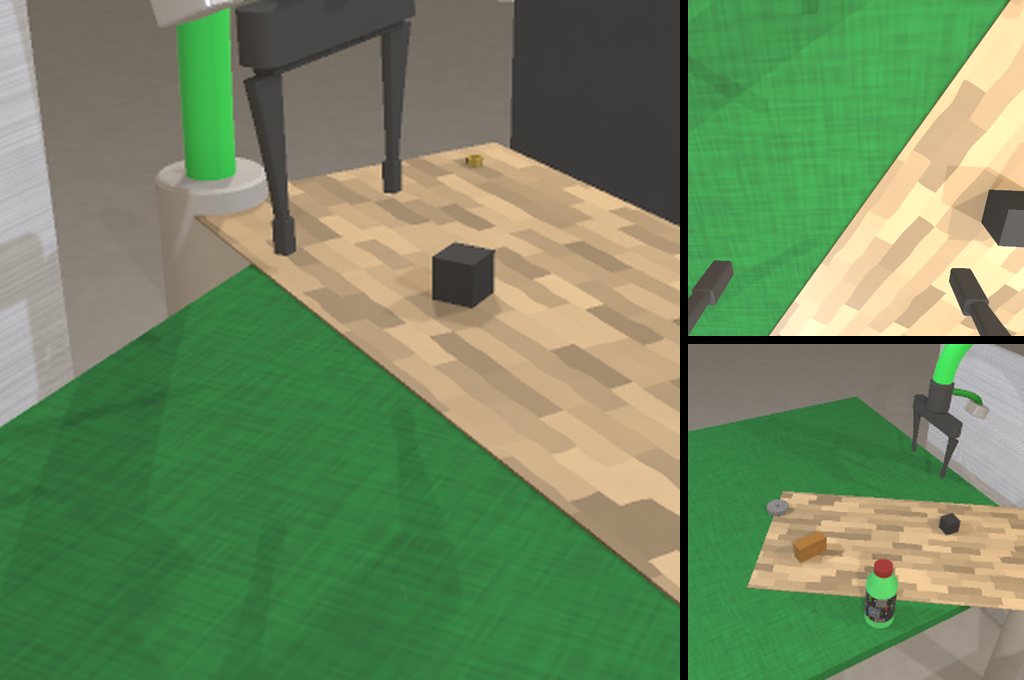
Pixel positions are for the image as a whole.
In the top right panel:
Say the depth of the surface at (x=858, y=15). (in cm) 17.3 centimetres
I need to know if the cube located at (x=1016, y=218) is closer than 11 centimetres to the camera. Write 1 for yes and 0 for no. 0
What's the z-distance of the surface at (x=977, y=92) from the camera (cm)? 18.8 centimetres
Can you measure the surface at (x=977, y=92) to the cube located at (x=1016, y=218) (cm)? 9.0 centimetres
